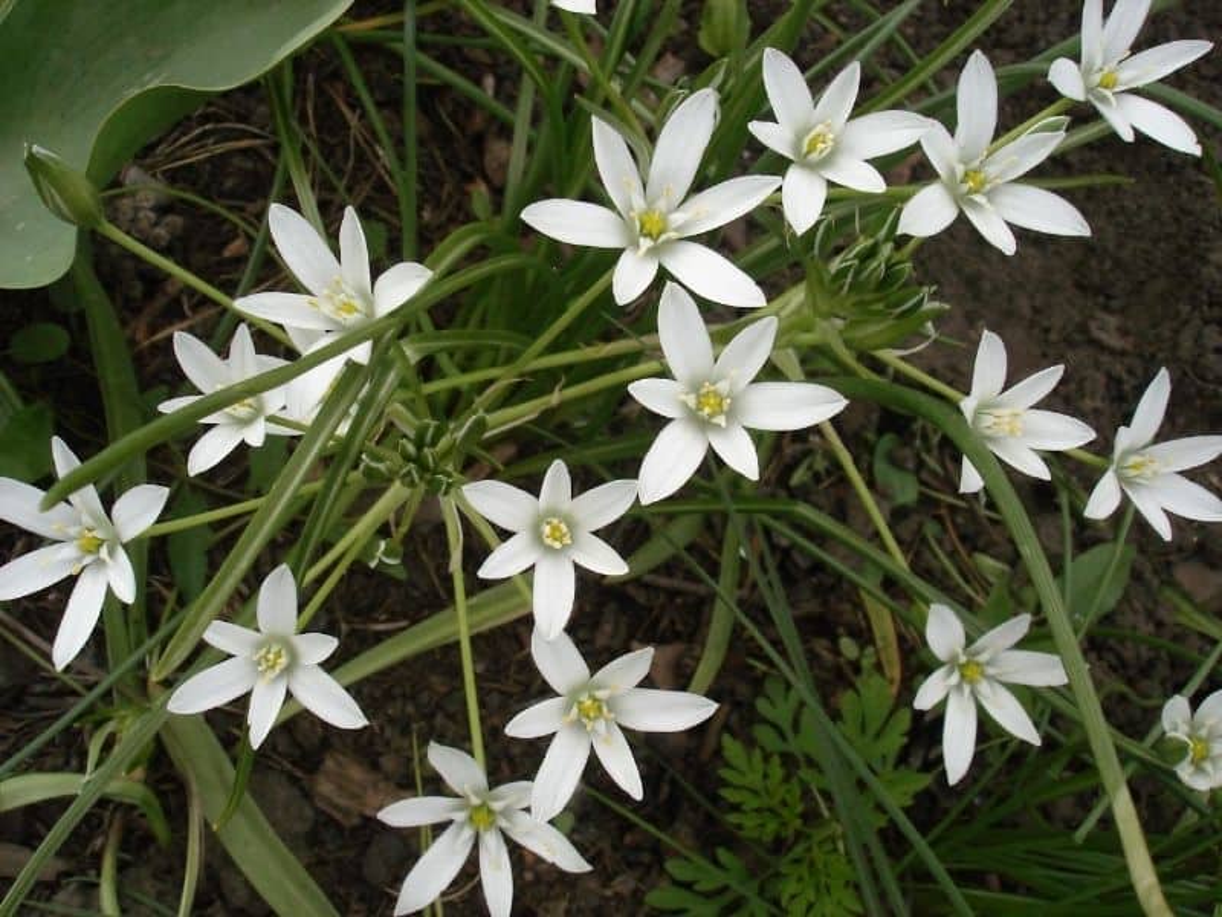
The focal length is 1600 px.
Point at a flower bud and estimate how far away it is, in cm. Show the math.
Position in the image: (63, 188)
Endpoints: (26, 144), (98, 225)
Apparent span = √((98 − 26)² + (225 − 144)²) = 108 px
Actual span ≈ 1.7 cm
Depth = focal length × actual span / apparent span = 1600 × 1.7 / 108 = 25.2 cm
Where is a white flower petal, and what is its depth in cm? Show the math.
Position in the image: (682, 149)
Endpoints: (656, 205), (707, 89)
Apparent span = √((707 − 656)² + (205 − 89)²) = 127 px
Actual span ≈ 2.1 cm
Depth = focal length × actual span / apparent span = 1600 × 2.1 / 127 = 26.5 cm
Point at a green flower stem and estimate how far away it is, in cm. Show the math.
Position in the image: (463, 625)
Endpoints: (448, 497), (484, 769)
Apparent span = √((484 − 448)² + (769 − 497)²) = 274 px
Actual span ≈ 4.8 cm
Depth = focal length × actual span / apparent span = 1600 × 4.8 / 274 = 28.0 cm
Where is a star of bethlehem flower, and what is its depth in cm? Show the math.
Position in the image: (660, 211)
Endpoints: (526, 208), (749, 211)
Apparent span = √((749 − 526)² + (211 − 208)²) = 223 px
Actual span ≈ 3.6 cm
Depth = focal length × actual span / apparent span = 1600 × 3.6 / 223 = 25.8 cm
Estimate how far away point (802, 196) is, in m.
0.26
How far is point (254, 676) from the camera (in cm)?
25.8
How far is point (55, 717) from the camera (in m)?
0.33
